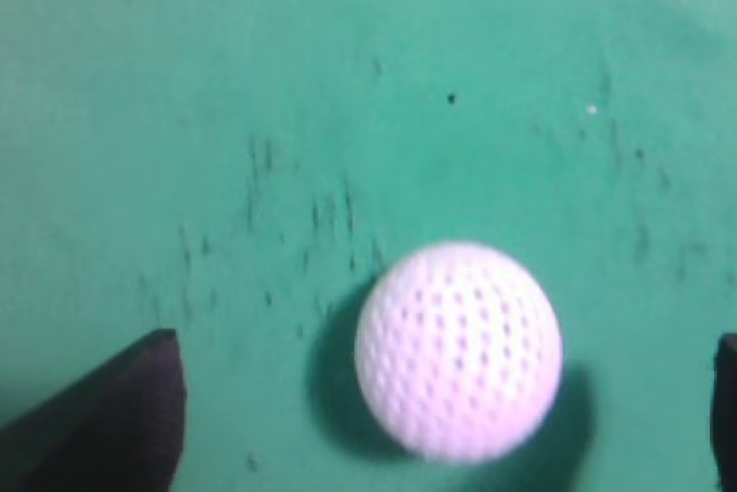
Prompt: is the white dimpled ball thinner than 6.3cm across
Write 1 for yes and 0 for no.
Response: 1

